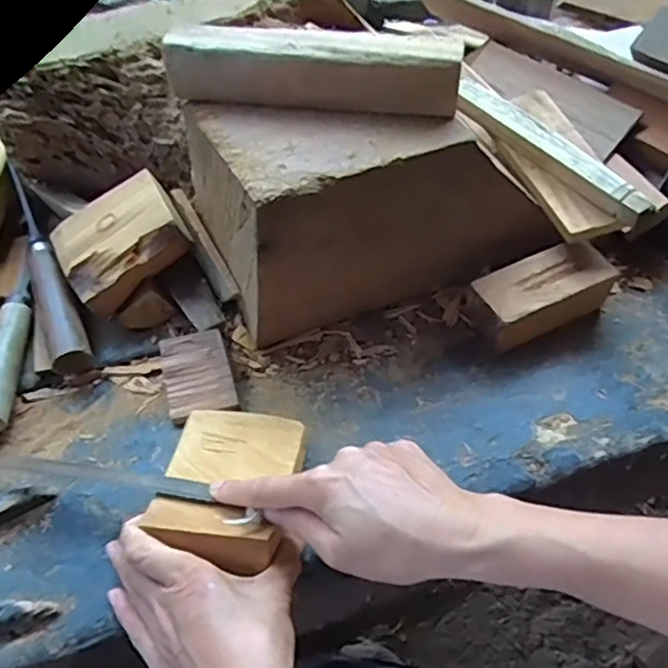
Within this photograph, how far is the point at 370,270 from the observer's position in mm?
512

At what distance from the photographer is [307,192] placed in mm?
421

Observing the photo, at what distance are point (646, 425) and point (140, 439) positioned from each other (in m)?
0.40

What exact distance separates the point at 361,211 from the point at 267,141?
3.35 inches

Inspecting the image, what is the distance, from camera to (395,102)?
1.476 feet

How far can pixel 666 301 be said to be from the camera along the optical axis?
550 mm

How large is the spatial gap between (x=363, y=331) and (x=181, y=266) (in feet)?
0.58

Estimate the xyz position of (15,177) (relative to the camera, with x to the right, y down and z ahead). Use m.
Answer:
(-0.310, -0.153, 0.600)

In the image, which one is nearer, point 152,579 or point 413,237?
point 152,579

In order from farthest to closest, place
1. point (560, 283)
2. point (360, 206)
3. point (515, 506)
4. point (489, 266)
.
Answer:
1. point (489, 266)
2. point (560, 283)
3. point (360, 206)
4. point (515, 506)

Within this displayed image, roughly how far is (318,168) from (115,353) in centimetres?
25.5

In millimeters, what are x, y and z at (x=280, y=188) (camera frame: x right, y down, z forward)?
(-36, -98, 415)

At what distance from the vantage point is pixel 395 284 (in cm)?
54.0

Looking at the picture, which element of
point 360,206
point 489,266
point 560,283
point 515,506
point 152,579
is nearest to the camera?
point 515,506

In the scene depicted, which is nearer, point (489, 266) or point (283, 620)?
point (283, 620)

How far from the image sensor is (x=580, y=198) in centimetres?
51.0

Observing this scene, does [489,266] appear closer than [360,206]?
No

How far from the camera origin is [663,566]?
0.30 m

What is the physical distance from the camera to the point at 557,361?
516 mm

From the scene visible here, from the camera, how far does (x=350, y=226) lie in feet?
1.51

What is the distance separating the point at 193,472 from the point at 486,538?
210 mm

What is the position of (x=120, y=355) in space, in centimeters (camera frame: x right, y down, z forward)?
(-18.9, 1.9, 54.5)

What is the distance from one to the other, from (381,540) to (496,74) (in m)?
0.54
